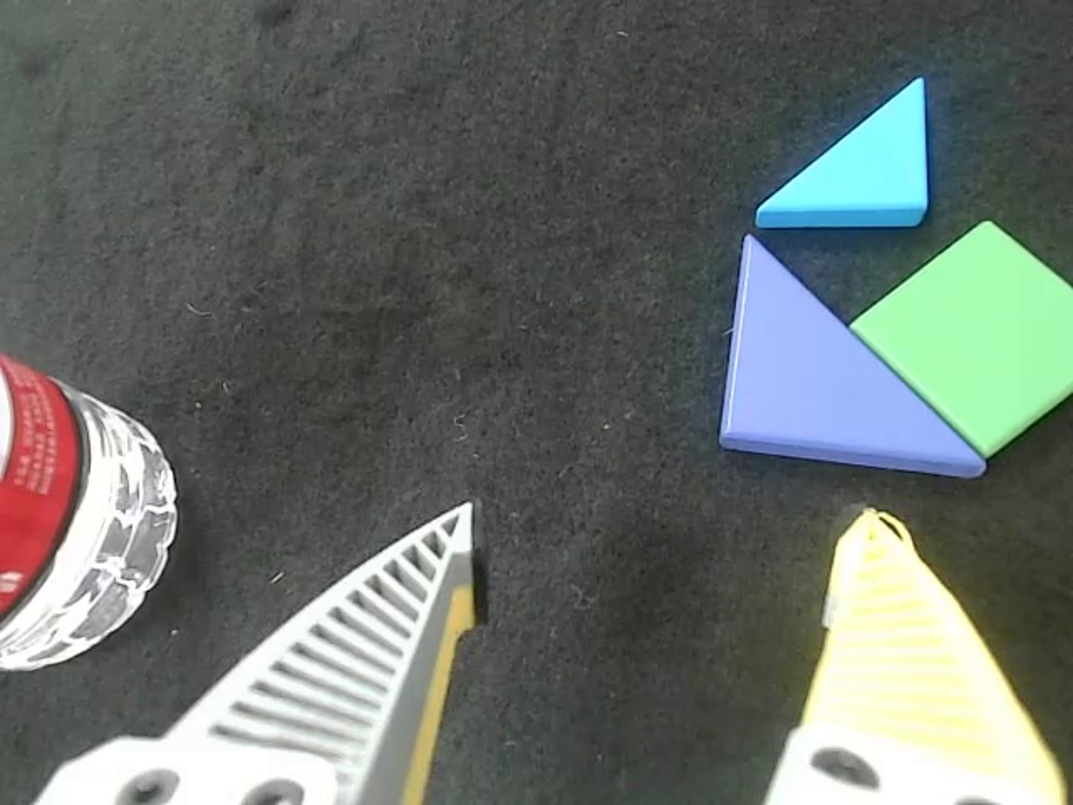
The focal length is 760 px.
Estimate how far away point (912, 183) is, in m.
0.158
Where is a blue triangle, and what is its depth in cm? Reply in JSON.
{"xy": [855, 168], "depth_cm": 16.3}
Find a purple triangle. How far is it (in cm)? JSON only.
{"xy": [813, 394], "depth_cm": 14.6}
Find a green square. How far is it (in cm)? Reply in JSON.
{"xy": [973, 336], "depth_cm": 14.4}
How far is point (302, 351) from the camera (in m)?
0.187
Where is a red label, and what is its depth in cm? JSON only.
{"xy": [67, 522], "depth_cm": 14.0}
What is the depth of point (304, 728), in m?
0.081
